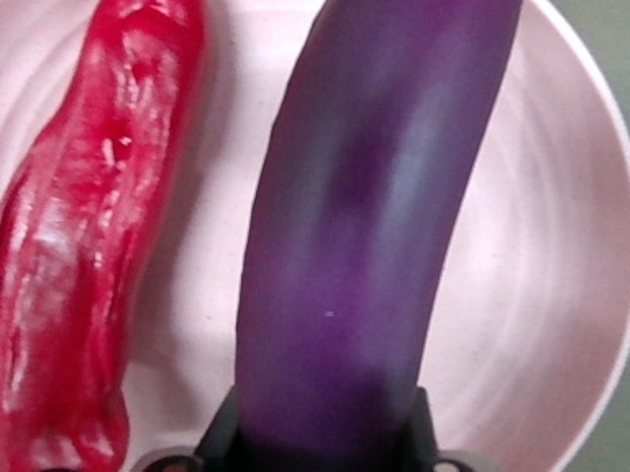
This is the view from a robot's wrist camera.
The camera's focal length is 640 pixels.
### I'd like to know the distance between the spot at pixel (460, 343) and the spot at pixel (596, 249).
A: 3 centimeters
B: 5 centimeters
B: 5 centimeters

### farther from camera: the spot at pixel (460, 343) or the spot at pixel (92, 313)?
A: the spot at pixel (460, 343)
B: the spot at pixel (92, 313)
A: the spot at pixel (460, 343)

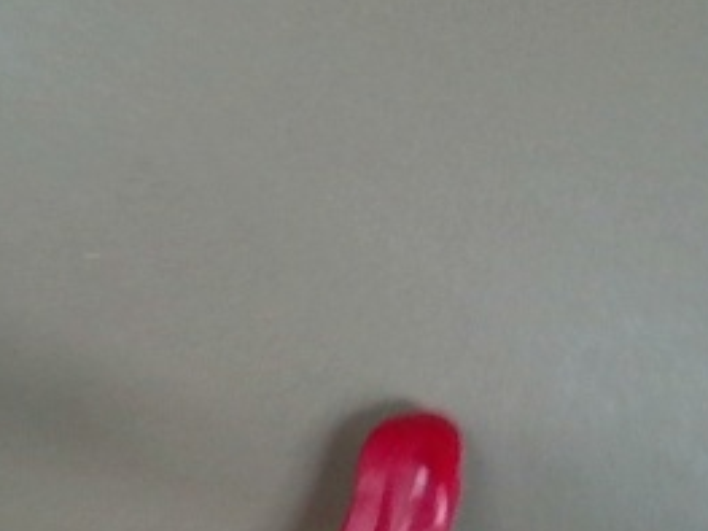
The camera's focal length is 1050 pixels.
### I'd like to know the distance between the spot at pixel (596, 74) and the spot at pixel (313, 510).
A: 21 centimeters
B: 14 centimeters
B: 14 centimeters

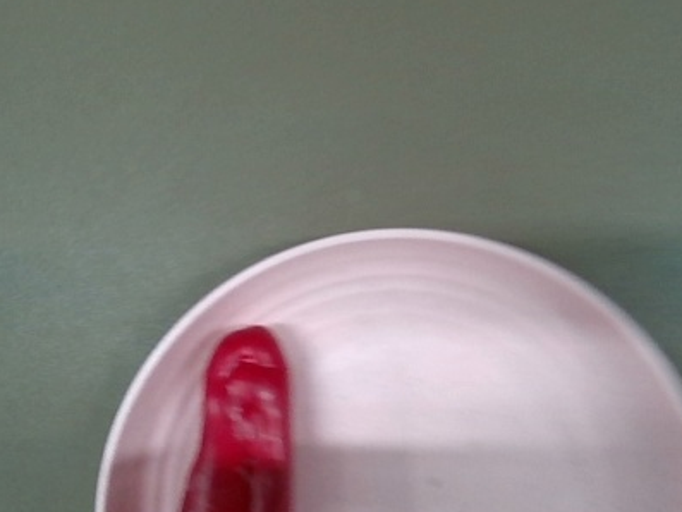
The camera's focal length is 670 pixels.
### I'd like to know the distance between the spot at pixel (552, 188) and the spot at pixel (81, 76).
A: 17 centimeters
B: 24 centimeters
A: 17 centimeters

